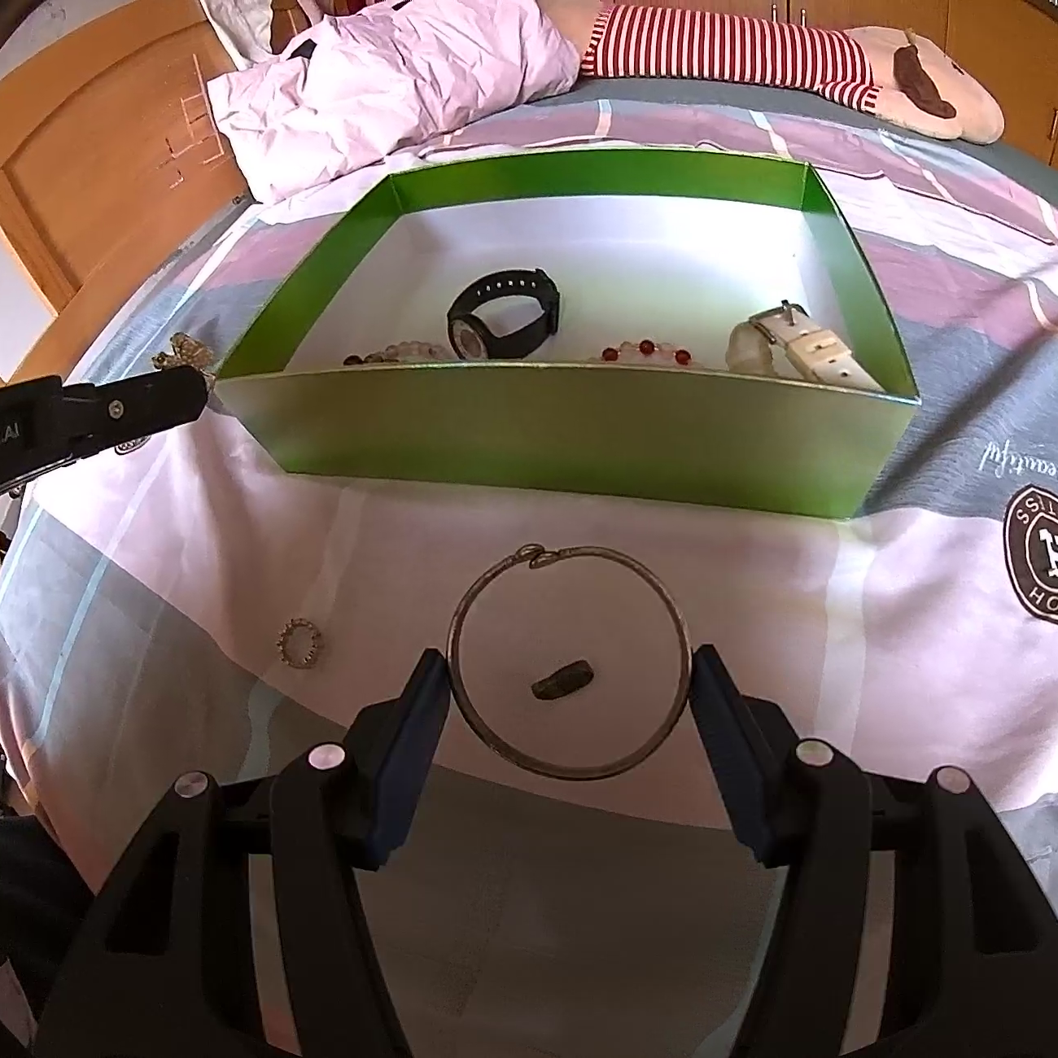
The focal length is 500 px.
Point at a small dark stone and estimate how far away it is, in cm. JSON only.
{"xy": [579, 674], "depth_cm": 16.6}
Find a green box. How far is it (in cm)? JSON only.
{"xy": [719, 439], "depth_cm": 15.8}
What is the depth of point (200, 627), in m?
0.195
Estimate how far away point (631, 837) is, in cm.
14.1
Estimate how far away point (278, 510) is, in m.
0.222
